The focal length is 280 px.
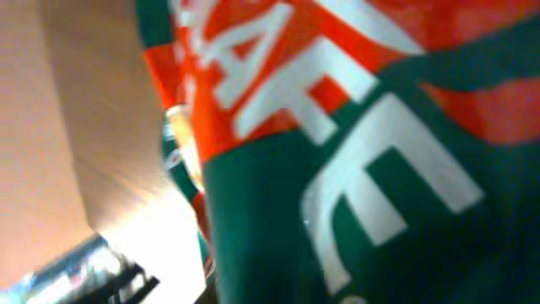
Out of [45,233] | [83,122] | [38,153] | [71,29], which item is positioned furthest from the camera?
[45,233]

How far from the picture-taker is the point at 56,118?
388 millimetres

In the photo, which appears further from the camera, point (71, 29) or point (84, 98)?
point (84, 98)

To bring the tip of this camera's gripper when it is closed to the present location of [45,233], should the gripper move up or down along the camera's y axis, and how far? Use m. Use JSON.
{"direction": "down", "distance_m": 0.107}

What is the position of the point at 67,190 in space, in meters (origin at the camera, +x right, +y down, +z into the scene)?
(-0.342, 0.064, 0.456)

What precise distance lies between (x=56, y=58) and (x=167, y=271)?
328 millimetres

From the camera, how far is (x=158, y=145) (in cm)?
30.6

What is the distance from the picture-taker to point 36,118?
37.6 cm

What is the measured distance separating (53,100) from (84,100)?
0.239 ft

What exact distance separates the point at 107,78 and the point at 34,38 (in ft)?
0.408

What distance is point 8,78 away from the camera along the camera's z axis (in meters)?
0.338

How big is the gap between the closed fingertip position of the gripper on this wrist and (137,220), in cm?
36.8

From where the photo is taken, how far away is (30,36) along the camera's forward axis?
12.99 inches

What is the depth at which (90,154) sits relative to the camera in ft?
1.278

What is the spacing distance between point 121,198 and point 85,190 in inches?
4.01

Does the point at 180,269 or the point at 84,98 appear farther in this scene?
the point at 180,269

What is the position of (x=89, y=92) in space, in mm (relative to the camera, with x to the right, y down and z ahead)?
(-221, -73, 329)

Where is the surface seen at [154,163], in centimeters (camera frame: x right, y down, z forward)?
(-13.8, 1.3, 32.3)

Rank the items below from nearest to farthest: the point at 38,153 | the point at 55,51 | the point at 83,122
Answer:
the point at 55,51, the point at 83,122, the point at 38,153

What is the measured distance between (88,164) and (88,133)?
6.0 centimetres

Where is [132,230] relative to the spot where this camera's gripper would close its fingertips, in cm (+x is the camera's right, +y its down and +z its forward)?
(-21.5, 8.8, 32.7)

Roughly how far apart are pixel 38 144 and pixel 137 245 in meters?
0.206

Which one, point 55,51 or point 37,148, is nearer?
point 55,51

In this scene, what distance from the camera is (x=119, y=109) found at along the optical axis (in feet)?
1.031

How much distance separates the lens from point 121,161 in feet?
1.170

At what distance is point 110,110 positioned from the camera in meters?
0.324
